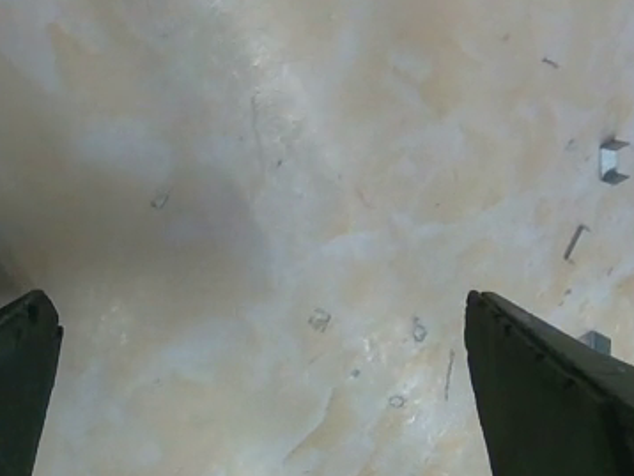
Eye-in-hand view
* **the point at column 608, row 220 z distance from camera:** 25.5 cm
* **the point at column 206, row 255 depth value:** 17.3 cm
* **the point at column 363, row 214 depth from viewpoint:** 19.6 cm
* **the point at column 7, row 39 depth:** 13.3 cm
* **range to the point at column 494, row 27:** 20.0 cm
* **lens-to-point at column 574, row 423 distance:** 10.0 cm
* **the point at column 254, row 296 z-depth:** 18.4 cm
